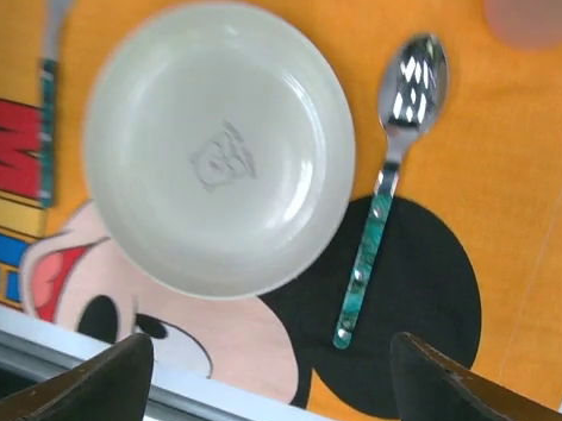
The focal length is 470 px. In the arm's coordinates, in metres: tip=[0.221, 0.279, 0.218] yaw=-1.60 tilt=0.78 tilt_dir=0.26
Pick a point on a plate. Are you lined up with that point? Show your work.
Plate: at (219, 125)
Going straight down, the gripper lands at: (345, 273)
Offset right in the picture ≈ -0.092 m
Offset up in the picture ≈ 0.104 m
Picture right, in the arm's axes = (cos(yaw), sin(yaw)) = (cos(-1.60), sin(-1.60)) = (-0.029, -1.000)
Picture up, in the arm's axes = (-sin(yaw), cos(yaw)) = (1.000, -0.029)
Move = offset right · picture right + offset up · picture up = -0.092 · (-0.029, -1.000) + 0.104 · (1.000, -0.029) = (0.107, 0.089) m
Goal = tip + move = (0.221, 0.279) + (0.107, 0.089) = (0.328, 0.368) m
Length of the move = √(0.107² + 0.089²) = 0.139 m
Lined up (within 0.02 m)? 0.139 ≥ 0.02, so no
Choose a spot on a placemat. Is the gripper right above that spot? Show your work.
Placemat: at (526, 192)
Going straight down, the gripper lands at: (345, 273)
Offset right in the picture ≈ 0.114 m
Offset up in the picture ≈ 0.057 m
Picture right, in the arm's axes = (cos(yaw), sin(yaw)) = (cos(-1.60), sin(-1.60)) = (-0.029, -1.000)
Picture up, in the arm's axes = (-sin(yaw), cos(yaw)) = (1.000, -0.029)
Move = offset right · picture right + offset up · picture up = 0.114 · (-0.029, -1.000) + 0.057 · (1.000, -0.029) = (0.054, -0.116) m
Goal = tip + move = (0.221, 0.279) + (0.054, -0.116) = (0.275, 0.163) m
Length of the move = √(0.054² + (-0.116)²) = 0.128 m
Lined up (within 0.02 m)? 0.128 ≥ 0.02, so no
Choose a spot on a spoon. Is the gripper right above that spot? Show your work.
Spoon: at (413, 89)
Going straight down, the gripper lands at: (345, 273)
Offset right in the picture ≈ 0.042 m
Offset up in the picture ≈ 0.118 m
Picture right, in the arm's axes = (cos(yaw), sin(yaw)) = (cos(-1.60), sin(-1.60)) = (-0.029, -1.000)
Picture up, in the arm's axes = (-sin(yaw), cos(yaw)) = (1.000, -0.029)
Move = offset right · picture right + offset up · picture up = 0.042 · (-0.029, -1.000) + 0.118 · (1.000, -0.029) = (0.117, -0.045) m
Goal = tip + move = (0.221, 0.279) + (0.117, -0.045) = (0.338, 0.234) m
Length of the move = √(0.117² + (-0.045)²) = 0.125 m
Lined up (within 0.02 m)? 0.125 ≥ 0.02, so no
